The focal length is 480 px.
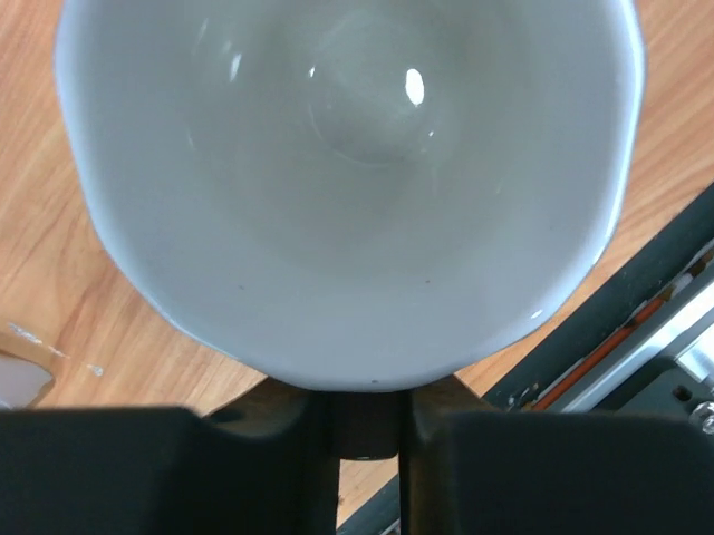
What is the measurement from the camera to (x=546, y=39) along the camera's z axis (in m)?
0.079

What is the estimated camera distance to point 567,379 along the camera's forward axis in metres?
0.233

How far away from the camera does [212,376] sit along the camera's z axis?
0.222 m

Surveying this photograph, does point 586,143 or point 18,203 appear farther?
point 18,203

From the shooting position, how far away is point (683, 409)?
0.215 meters

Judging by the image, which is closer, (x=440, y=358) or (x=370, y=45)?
(x=440, y=358)

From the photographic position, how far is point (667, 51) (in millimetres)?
160

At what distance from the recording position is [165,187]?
8.4 cm

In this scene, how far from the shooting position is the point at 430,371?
0.084 m

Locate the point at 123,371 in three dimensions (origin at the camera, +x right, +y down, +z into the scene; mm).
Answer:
(-104, 47, 222)

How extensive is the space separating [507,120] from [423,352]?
1.96 inches

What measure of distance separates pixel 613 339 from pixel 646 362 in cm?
1.8

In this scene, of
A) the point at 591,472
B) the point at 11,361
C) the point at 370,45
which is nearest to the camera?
the point at 591,472

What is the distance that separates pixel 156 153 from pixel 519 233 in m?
0.065

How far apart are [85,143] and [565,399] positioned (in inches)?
8.93

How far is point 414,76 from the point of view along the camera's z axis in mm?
137

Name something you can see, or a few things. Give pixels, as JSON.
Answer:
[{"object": "white mug", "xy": [349, 190]}]

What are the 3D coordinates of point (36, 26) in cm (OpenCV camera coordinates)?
(-10.7, -8.1, 16.7)
